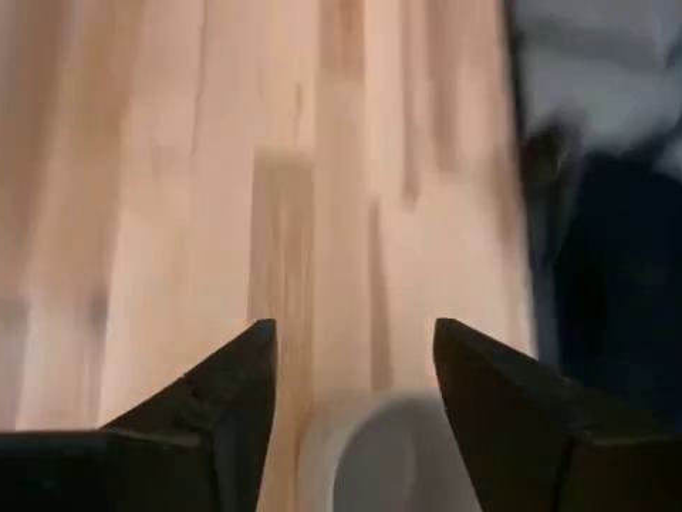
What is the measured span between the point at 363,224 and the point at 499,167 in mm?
162

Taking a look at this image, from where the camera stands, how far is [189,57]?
35.2cm

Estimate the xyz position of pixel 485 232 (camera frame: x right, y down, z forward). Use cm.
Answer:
(12.9, -2.1, 42.3)

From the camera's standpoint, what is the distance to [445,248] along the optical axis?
0.409 meters

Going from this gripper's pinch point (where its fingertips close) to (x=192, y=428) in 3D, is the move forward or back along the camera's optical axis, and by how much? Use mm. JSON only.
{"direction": "back", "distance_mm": 53}

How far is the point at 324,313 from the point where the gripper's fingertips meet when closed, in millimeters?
241

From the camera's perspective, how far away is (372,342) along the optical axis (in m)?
0.361

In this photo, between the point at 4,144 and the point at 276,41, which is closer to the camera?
the point at 4,144

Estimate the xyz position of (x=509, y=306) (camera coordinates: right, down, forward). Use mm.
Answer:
(148, 45, 414)

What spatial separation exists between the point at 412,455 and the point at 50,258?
0.284m

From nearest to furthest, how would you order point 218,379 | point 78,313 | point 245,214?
1. point 218,379
2. point 78,313
3. point 245,214

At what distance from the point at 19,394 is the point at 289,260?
18.8 centimetres

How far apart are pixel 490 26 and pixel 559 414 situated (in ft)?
1.698

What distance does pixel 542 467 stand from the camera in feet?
0.220

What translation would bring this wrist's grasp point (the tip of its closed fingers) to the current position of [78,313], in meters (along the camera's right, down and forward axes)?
(-0.165, 0.015, 0.163)

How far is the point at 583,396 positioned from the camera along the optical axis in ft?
0.229

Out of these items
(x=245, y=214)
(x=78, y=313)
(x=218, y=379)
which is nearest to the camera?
(x=218, y=379)

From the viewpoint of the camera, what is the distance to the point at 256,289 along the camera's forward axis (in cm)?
33.0

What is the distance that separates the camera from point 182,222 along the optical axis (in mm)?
318

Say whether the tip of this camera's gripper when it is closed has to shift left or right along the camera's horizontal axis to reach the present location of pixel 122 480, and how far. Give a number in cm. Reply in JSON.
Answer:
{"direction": "left", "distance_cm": 2.2}

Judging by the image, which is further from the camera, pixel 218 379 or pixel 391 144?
pixel 391 144

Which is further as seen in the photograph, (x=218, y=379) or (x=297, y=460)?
(x=297, y=460)

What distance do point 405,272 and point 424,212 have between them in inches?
2.27

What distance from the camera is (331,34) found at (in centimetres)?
41.0

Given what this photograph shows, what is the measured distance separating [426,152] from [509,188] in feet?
0.298

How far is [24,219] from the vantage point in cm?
27.7

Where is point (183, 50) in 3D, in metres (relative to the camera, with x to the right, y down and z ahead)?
(-0.122, -0.160, 0.351)
